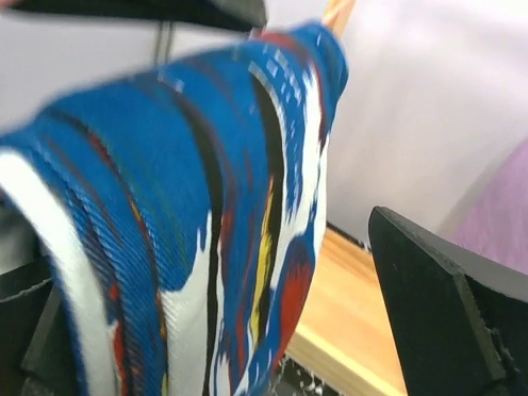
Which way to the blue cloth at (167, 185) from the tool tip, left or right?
left

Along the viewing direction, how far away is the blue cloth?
9.9 centimetres

